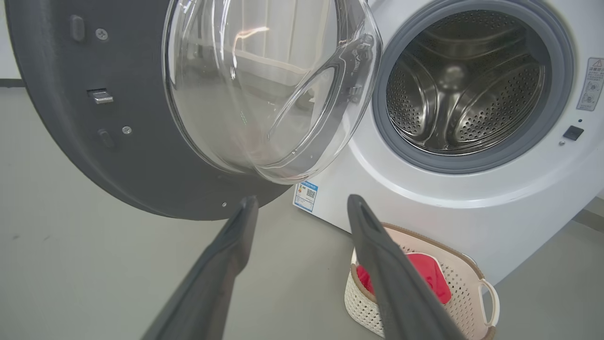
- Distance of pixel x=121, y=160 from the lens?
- Close to 19.4cm.
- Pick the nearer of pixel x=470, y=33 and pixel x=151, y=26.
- It's pixel x=151, y=26.
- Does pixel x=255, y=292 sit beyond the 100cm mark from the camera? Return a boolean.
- False
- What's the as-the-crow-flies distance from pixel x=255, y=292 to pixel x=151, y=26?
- Roughly 56.1cm in a straight line.
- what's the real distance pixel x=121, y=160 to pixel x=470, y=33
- Somewhere around 78.3cm.
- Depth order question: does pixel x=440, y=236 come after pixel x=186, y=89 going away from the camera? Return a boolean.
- True
